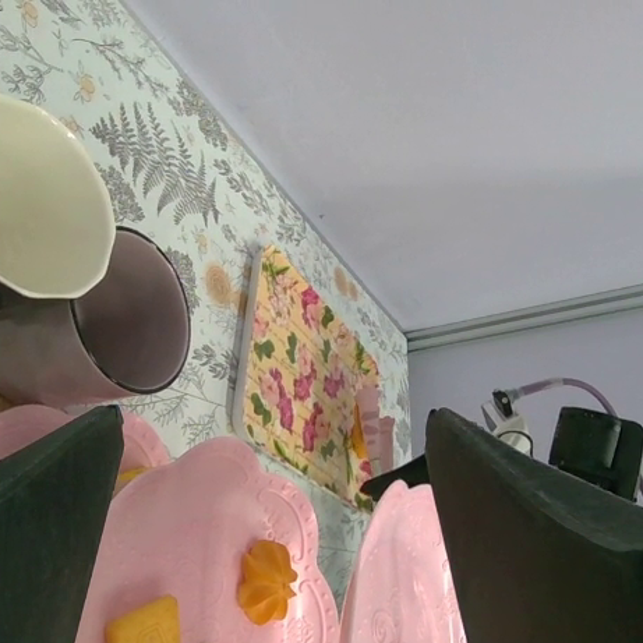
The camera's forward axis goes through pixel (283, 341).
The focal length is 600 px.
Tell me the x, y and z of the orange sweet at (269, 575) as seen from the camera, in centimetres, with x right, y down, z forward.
(-0.7, 12.1, 31.0)
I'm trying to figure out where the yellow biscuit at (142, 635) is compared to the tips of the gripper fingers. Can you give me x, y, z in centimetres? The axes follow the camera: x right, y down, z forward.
(-5.4, 9.9, 9.0)
